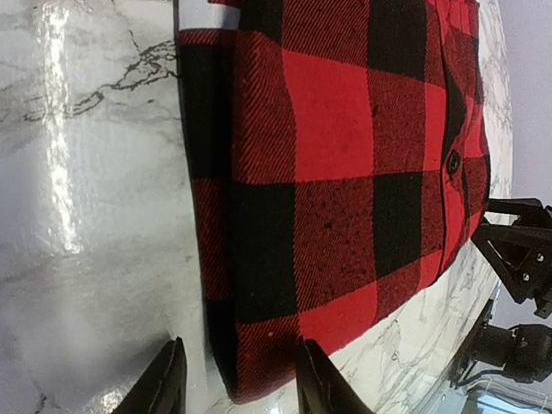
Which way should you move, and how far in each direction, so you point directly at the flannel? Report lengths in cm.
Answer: 2.9 to the right, then 7.0 up
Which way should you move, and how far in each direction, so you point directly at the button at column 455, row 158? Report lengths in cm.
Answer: 11.3 to the right, then 3.4 up
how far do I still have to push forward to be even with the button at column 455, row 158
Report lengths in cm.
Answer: 8.1
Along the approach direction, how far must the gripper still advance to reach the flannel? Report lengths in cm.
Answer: 4.1
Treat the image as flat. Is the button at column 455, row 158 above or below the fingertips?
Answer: above
